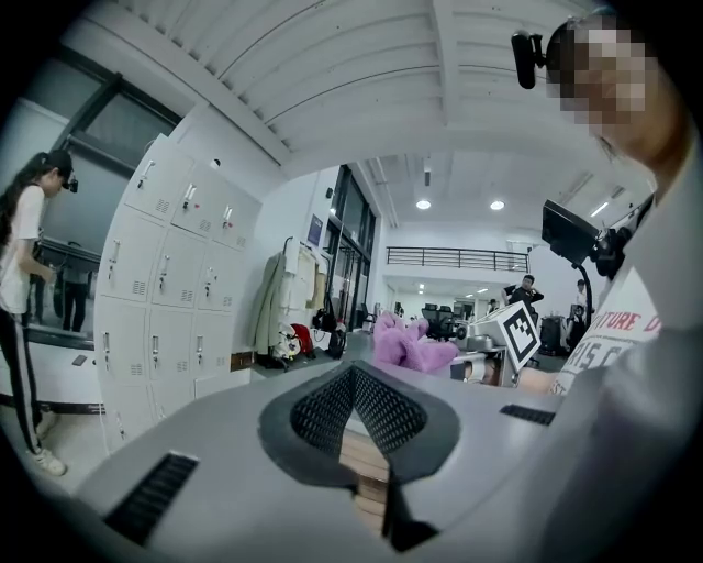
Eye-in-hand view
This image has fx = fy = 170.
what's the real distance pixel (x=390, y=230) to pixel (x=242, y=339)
24.0 ft.
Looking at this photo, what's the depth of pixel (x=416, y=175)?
14.9 ft.
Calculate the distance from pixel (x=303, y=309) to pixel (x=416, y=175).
17.1 ft.
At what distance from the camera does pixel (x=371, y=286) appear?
20.3 ft.
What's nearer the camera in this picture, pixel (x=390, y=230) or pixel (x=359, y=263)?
Pixel (x=359, y=263).
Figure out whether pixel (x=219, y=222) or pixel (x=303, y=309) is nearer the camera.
Pixel (x=219, y=222).
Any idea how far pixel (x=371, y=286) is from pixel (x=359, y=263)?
3.9 ft.
